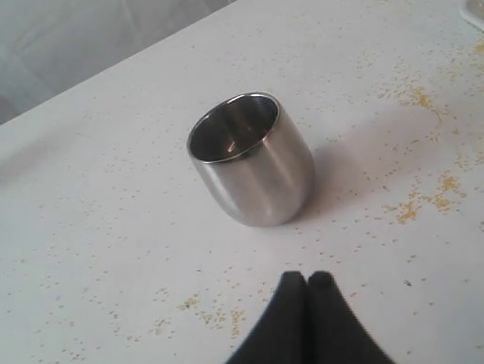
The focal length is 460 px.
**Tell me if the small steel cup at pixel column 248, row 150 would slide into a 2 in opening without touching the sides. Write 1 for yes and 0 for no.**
0

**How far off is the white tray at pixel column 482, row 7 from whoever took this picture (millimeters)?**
Approximately 426 mm.

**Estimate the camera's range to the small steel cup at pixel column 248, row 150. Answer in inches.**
Somewhere near 10.9 in.

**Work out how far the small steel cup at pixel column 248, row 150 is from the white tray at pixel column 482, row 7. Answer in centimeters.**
Close to 28.5 cm.

